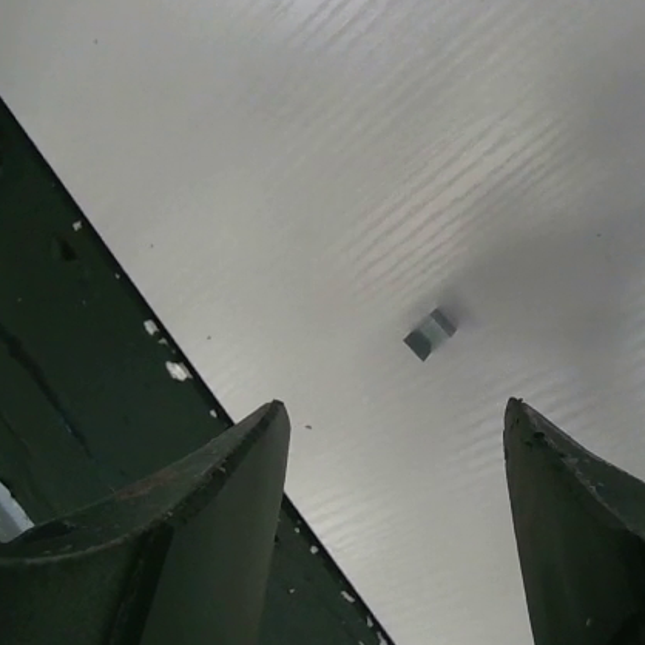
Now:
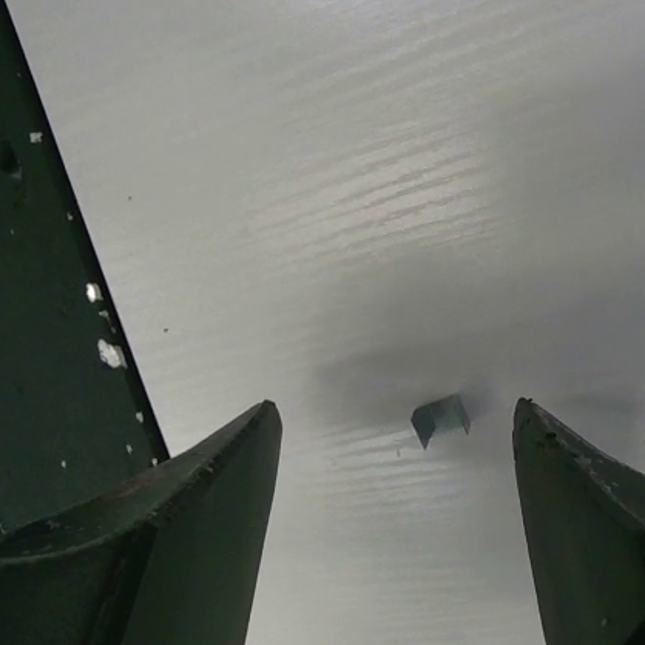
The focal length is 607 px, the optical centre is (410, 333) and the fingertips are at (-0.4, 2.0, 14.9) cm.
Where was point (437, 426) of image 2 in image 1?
[432, 344]
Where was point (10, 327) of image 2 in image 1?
[104, 375]
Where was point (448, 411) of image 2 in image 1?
[435, 327]
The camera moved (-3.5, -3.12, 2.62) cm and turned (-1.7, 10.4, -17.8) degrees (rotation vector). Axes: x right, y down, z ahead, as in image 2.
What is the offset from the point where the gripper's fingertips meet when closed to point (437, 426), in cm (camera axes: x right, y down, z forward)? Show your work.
In image 1: (432, 344)
Lens distortion: small
With the camera's turn undone = (432, 344) rotated by (1.7, -10.4, 17.8) degrees = (321, 315)
Parallax in x = 321 - 437 = -116 px
Pixels from centre = 321 - 410 = -89 px
Depth = (focal length * move right - pixels from centre * move ahead) / parallax = (607 * (-3.5) - (-89) * 2.62) / (-116) = (-2124.5 - (-233.18)) / (-116) = -1891.32 / (-116) = 16.3 cm
Right of the camera = (x - centre x) * depth / focal length = (437 - 410) * 16.3 / 607 = 0.7 cm
Down from the camera = (y - centre y) * depth / focal length = (426 - 333) * 16.3 / 607 = 2.5 cm
From the fingertips = (right, down, depth) - fingertips = (0.7, 2.5, 16.3) - (-0.4, 2.0, 14.9) = (1.1, 0.5, 1.4) cm
Between the fingers? maybe
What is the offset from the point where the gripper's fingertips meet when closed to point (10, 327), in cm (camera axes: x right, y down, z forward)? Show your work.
In image 1: (104, 375)
Lens distortion: small
With the camera's turn undone = (104, 375) rotated by (1.7, -10.4, 17.8) degrees = (-44, 236)
Parallax in y = 236 - 327 = -91 px
Pixels from centre = 236 - 333 = -97 px
Depth = (focal length * move down - pixels from centre * move ahead) / parallax = (607 * (-3.12) - (-97) * 2.62) / (-91) = (-1893.84 - (-254.14)) / (-91) = -1639.7 / (-91) = 18.0 cm
Right of the camera = (x - centre x) * depth / focal length = (10 - 410) * 18.0 / 607 = -11.9 cm
Down from the camera = (y - centre y) * depth / focal length = (327 - 333) * 18.0 / 607 = -0.2 cm
From the fingertips = (right, down, depth) - fingertips = (-11.9, -0.2, 18.0) - (-0.4, 2.0, 14.9) = (-11.5, -2.2, 3.1) cm
Between the fingers? no
